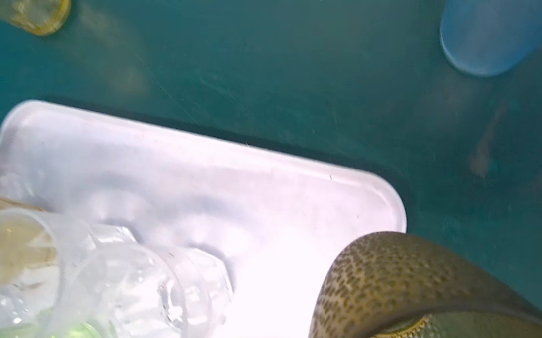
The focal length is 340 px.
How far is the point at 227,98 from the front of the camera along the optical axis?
30.5 cm

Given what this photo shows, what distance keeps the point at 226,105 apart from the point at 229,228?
102 mm

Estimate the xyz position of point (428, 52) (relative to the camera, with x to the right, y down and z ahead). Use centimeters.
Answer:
(12.7, -8.8, 26.5)

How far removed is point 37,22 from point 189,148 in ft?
0.670

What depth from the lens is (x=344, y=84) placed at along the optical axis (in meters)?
0.279

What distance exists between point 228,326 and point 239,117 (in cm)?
16.4

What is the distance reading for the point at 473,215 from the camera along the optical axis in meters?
0.237

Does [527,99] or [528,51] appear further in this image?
[527,99]

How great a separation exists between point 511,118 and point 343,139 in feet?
0.414

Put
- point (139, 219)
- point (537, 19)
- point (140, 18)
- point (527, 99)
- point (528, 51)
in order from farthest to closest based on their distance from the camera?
1. point (140, 18)
2. point (139, 219)
3. point (527, 99)
4. point (528, 51)
5. point (537, 19)

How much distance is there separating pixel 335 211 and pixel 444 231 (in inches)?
3.24

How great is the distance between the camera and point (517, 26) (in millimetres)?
188

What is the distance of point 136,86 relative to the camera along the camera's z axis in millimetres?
332

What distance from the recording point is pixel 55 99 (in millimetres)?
355

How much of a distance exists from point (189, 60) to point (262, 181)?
0.426ft

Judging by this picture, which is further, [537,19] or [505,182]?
[505,182]

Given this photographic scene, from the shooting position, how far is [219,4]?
323 millimetres

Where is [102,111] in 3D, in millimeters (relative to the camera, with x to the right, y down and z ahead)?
(-160, -51, 338)

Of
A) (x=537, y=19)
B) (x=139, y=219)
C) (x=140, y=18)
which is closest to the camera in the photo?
(x=537, y=19)

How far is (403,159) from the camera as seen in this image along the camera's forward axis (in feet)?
0.842

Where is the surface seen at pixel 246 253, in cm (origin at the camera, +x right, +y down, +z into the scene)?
(-1.9, 6.5, 27.5)

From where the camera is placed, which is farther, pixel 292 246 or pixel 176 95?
pixel 176 95

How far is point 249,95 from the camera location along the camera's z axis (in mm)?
300
